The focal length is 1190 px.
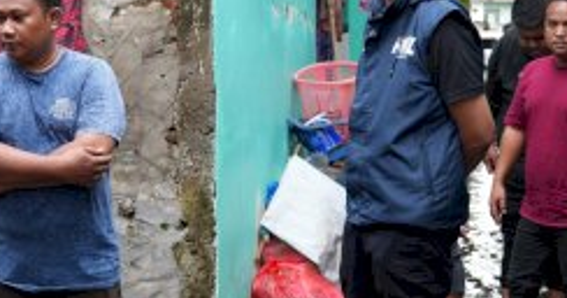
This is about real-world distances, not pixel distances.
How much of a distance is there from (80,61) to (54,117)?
227mm

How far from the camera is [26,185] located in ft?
12.6

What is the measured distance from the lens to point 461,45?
13.1 feet

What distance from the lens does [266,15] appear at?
24.1 feet

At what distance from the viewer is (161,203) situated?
19.3ft

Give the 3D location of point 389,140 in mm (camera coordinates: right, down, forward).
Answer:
(361, -28, 4071)

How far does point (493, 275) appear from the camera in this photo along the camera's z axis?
8.55m

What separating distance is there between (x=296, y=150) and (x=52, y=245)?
4.95m

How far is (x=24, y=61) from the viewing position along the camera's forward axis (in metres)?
4.02

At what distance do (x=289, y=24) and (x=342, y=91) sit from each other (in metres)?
0.93

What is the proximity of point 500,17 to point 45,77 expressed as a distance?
67537 mm

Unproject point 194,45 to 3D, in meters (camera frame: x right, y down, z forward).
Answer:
(-0.44, -0.51, 5.79)

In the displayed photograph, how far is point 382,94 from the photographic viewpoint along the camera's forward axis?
4.14 m

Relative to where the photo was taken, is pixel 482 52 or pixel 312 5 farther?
pixel 312 5

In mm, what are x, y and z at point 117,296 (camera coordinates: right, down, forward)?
(-587, 521, 4191)

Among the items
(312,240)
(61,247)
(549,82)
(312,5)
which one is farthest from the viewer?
(312,5)

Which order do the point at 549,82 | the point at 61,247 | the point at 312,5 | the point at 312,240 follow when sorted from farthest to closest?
the point at 312,5 > the point at 312,240 > the point at 549,82 > the point at 61,247

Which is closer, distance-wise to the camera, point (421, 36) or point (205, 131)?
point (421, 36)

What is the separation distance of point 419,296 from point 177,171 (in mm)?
2118

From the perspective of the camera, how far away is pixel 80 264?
4.01 meters

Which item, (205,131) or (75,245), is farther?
(205,131)

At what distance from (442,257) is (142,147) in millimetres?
2229

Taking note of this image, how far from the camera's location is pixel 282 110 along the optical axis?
27.3 ft
